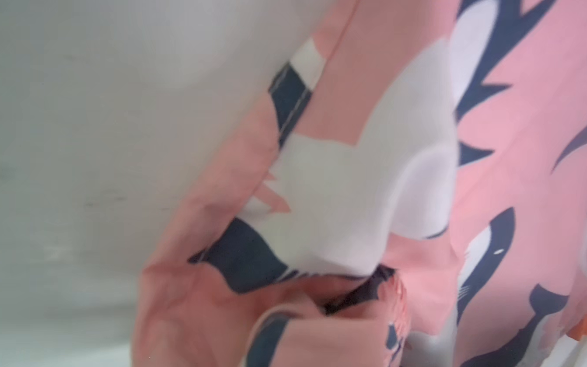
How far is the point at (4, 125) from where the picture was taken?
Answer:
Relative to the camera, the point at (4, 125) sits at a depth of 6.3 centimeters.
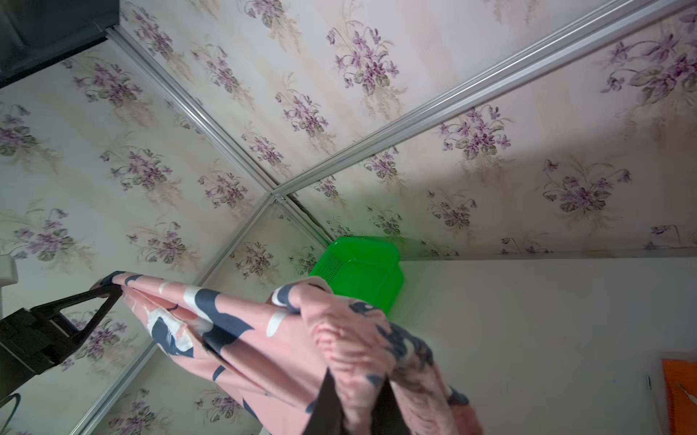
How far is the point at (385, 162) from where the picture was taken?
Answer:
Relative to the camera, the point at (385, 162) sits at a depth of 60.9 centimeters.
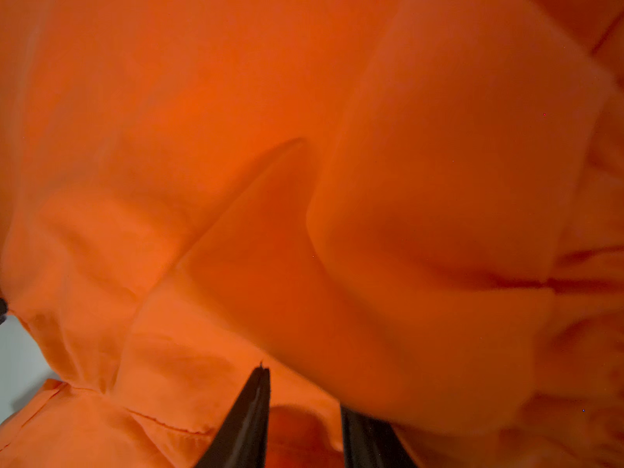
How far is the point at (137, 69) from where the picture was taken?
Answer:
Relative to the camera, the point at (137, 69) sits at a depth of 12.6 centimeters.
